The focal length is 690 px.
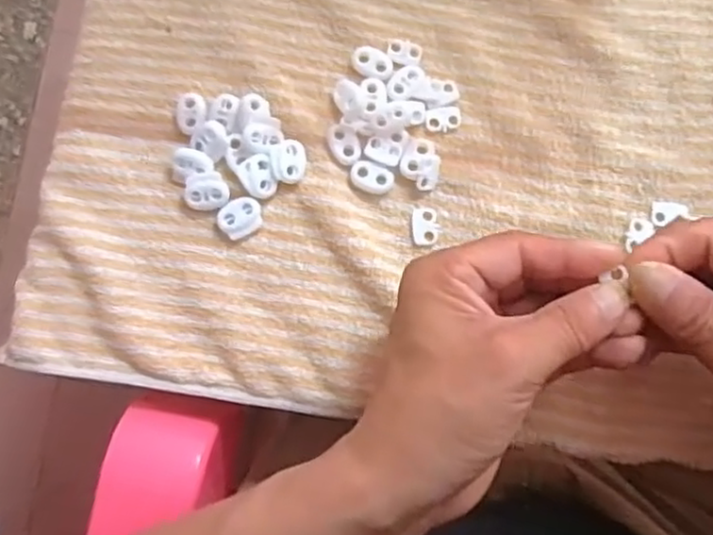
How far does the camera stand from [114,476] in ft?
1.133

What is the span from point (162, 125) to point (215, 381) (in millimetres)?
133

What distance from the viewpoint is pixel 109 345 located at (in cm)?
34.4

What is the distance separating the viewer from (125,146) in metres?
0.355

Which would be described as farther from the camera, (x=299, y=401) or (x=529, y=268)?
(x=299, y=401)

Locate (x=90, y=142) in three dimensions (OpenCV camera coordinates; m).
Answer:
(-0.139, -0.066, 0.355)

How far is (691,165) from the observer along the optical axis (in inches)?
13.81

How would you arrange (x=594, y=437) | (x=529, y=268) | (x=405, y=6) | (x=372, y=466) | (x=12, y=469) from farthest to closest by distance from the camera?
(x=12, y=469) → (x=405, y=6) → (x=594, y=437) → (x=529, y=268) → (x=372, y=466)

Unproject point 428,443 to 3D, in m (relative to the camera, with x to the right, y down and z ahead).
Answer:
(0.026, 0.061, 0.257)

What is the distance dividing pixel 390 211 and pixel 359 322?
5.7cm

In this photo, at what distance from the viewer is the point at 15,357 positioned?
34.7 cm

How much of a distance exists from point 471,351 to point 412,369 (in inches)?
0.91

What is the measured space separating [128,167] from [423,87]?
160 mm

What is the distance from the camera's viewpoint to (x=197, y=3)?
364mm

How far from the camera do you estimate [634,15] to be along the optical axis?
356 millimetres

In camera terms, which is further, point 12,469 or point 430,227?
point 12,469

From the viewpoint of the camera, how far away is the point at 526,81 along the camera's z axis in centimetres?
35.3

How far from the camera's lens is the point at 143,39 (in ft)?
1.188

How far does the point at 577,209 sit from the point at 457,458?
15.3 cm

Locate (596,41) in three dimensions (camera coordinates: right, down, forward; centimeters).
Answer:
(12.9, -12.2, 35.4)

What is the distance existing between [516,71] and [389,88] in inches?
2.70

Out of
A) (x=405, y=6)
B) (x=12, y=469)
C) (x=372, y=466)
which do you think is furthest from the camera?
(x=12, y=469)
